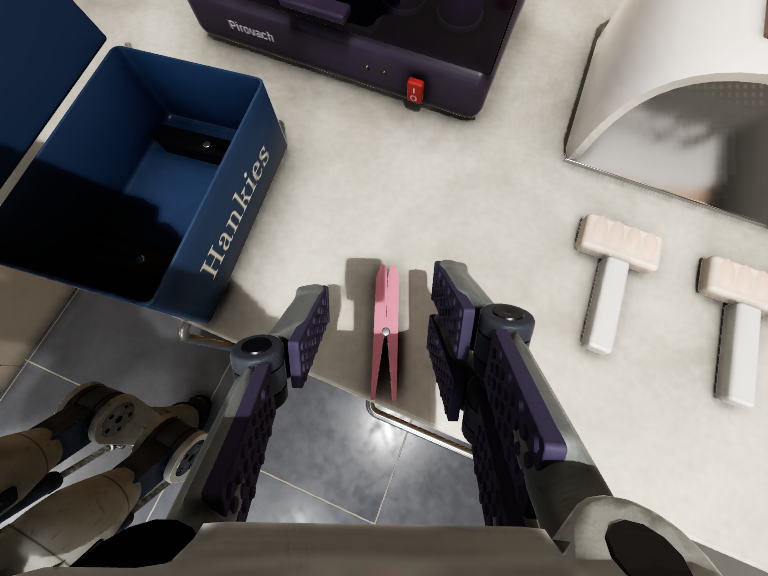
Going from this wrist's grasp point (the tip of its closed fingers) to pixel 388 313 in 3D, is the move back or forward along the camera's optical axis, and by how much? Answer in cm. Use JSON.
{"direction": "forward", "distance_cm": 8.4}

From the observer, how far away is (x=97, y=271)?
23.1cm

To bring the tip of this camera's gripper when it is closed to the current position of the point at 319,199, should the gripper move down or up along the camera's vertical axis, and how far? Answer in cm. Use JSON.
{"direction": "up", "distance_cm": 8.4}

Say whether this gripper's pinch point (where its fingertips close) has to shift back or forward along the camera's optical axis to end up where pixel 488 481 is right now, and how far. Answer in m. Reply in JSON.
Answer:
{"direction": "back", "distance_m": 0.053}

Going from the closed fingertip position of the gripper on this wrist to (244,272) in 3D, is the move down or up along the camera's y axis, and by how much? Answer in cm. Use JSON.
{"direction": "up", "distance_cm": 2.6}

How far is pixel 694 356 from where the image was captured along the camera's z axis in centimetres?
21.9

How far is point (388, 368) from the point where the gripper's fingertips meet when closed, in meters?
0.095

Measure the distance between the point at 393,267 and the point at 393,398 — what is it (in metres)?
0.087

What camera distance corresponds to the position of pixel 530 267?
23.6 cm

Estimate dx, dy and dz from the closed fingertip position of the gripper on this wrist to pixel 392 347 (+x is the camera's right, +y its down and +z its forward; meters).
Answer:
(0.007, 0.024, 0.078)

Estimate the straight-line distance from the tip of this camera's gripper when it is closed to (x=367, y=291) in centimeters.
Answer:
10.2

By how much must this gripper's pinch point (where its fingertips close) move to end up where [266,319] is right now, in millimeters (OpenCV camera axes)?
(-81, 8, 94)

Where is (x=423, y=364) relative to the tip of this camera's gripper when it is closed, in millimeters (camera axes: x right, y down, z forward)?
(29, 38, 86)

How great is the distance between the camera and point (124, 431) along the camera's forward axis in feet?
2.125

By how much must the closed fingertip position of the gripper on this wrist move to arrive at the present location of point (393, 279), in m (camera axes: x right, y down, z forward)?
(0.008, -0.020, 0.091)

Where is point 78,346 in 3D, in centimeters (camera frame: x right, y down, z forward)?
(-100.2, 19.2, 104.2)

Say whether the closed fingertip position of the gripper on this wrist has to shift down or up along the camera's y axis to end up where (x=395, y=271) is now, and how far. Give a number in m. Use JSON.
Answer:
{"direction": "up", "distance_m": 0.026}

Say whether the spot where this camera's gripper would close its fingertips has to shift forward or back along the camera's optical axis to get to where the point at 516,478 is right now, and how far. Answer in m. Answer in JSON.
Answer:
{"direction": "back", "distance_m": 0.069}
